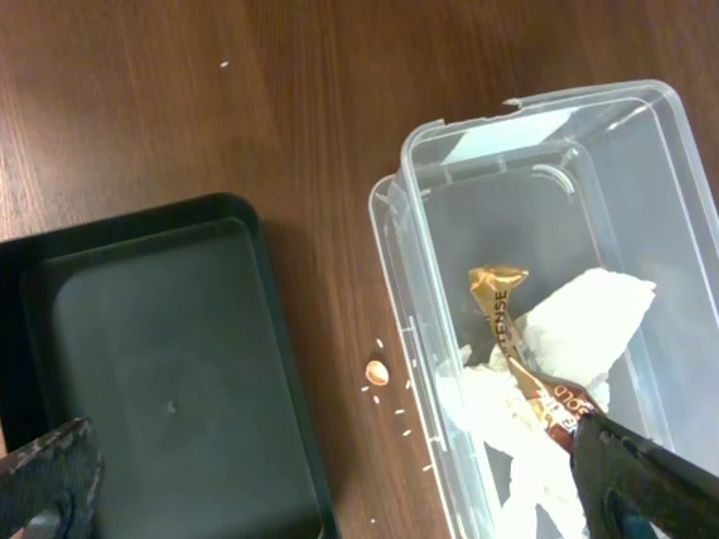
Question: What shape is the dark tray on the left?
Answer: The dark tray looks rectangular with rounded corners.

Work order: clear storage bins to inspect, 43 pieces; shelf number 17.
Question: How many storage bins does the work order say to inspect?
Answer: The work order says to inspect 43 pieces.

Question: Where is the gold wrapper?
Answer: In the clear plastic container

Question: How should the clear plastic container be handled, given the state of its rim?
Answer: Grip it gently away from the broken part of its rim, as the edge there may be sharp.

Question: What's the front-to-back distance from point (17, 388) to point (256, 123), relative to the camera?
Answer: 61 millimeters

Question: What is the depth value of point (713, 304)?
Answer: 325 millimeters

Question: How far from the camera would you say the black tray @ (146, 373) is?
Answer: 344 millimeters

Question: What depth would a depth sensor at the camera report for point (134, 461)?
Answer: 337 millimeters

